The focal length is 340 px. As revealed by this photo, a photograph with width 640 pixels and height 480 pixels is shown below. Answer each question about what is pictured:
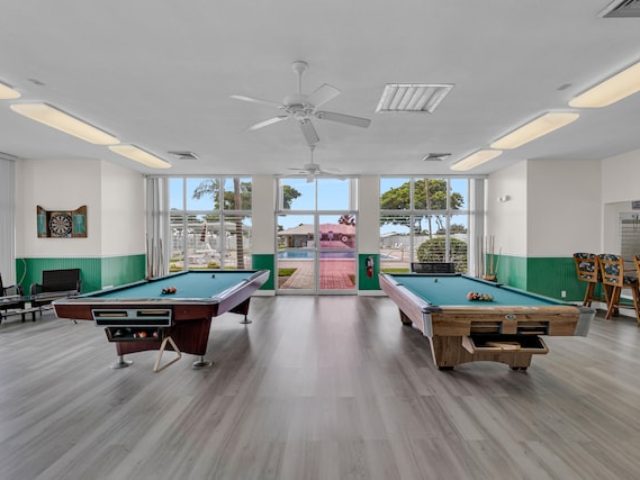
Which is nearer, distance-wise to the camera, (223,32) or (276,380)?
(223,32)

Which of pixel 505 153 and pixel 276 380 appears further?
pixel 505 153

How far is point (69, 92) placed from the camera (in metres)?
3.68

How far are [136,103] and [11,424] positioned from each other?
10.6ft

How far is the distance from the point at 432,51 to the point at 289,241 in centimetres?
613

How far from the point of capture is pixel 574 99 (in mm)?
3650

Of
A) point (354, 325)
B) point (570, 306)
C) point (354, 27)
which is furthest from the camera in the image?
point (354, 325)

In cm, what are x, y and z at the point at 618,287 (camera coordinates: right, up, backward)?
(497, -79, -557)

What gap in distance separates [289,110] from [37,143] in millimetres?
4940

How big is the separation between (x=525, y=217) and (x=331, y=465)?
20.3 feet

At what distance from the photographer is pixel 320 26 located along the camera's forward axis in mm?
2474

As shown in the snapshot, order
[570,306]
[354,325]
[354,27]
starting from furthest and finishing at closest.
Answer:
[354,325]
[570,306]
[354,27]

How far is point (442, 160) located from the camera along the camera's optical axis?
660 centimetres

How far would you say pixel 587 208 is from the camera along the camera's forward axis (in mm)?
6419

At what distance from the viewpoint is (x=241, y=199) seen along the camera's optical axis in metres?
8.41

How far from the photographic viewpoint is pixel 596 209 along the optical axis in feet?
21.0

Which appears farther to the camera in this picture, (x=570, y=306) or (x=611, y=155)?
(x=611, y=155)

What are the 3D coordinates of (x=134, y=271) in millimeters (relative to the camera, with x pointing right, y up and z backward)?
(-4195, -719, -7874)

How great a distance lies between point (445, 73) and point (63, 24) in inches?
121

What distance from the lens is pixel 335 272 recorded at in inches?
332

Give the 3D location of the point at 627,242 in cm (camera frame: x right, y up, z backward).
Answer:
(575, -5, -625)

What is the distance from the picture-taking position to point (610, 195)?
6190 millimetres

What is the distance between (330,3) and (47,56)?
246cm
